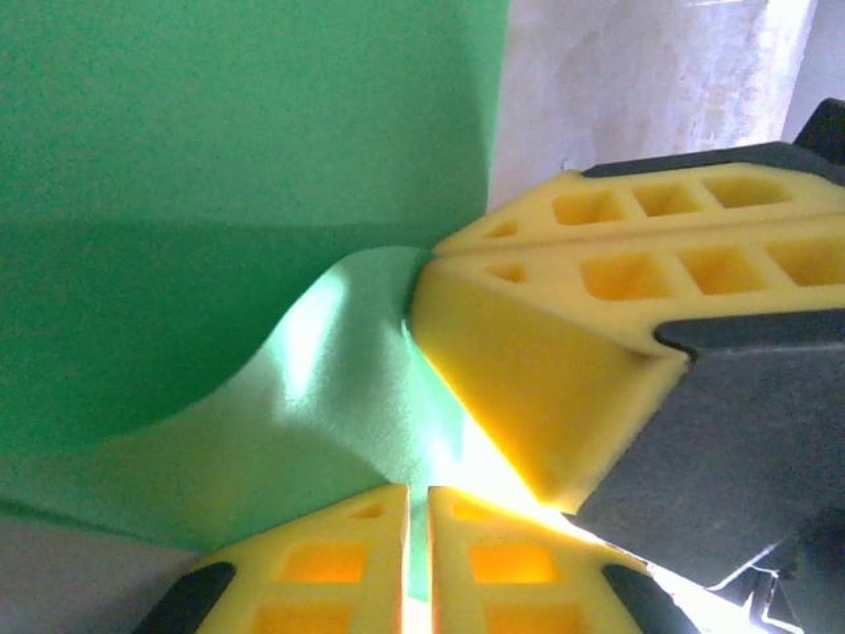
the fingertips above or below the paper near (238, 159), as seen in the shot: Below.
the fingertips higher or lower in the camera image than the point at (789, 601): Higher.
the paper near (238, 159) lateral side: Left.
